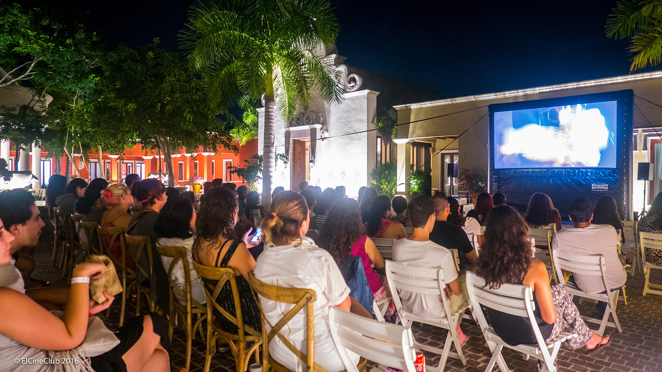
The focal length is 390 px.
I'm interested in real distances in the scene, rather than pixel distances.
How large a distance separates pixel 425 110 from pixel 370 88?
3.49 metres

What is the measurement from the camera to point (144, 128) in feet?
46.4

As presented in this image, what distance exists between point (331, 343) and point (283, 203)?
0.83 metres

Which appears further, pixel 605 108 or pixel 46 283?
pixel 605 108

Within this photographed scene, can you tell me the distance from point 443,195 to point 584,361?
2.00 meters

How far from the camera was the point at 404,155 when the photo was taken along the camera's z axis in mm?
15984

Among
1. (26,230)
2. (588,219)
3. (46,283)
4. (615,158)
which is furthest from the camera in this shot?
(615,158)

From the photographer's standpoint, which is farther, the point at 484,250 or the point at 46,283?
the point at 46,283

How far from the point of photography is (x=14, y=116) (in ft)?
40.9

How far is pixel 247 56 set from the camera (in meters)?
9.16

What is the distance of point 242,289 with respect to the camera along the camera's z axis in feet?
9.27

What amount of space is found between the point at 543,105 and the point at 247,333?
1157cm

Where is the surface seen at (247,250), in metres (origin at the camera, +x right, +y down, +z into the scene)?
(-0.61, 0.48, 2.89)

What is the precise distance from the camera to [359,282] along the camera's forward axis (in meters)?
2.92

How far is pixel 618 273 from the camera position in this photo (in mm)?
3969

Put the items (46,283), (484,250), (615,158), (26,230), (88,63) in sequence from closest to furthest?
(26,230)
(484,250)
(46,283)
(615,158)
(88,63)

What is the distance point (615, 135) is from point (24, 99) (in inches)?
779

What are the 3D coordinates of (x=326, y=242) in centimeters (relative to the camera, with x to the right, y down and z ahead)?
(-4, 45, 312)

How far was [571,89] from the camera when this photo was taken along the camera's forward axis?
38.9 feet

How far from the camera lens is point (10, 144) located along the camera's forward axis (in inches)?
1046

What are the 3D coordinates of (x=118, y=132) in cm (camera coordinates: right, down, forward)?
(-820, -205, 1508)

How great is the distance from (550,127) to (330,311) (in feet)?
38.6

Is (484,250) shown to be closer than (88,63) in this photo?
Yes
